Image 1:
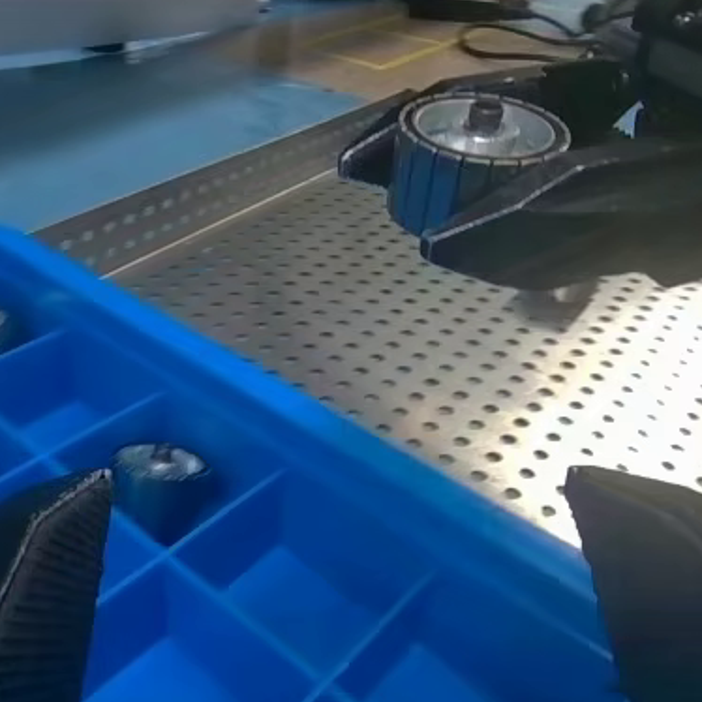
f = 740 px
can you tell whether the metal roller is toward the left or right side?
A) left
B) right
B
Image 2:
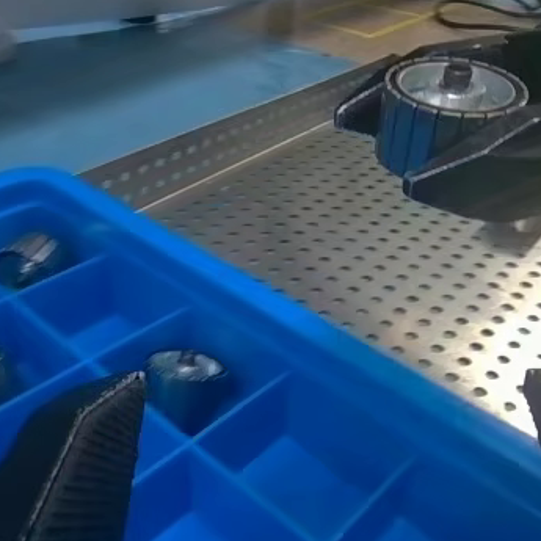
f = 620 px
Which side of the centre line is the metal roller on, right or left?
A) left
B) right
B
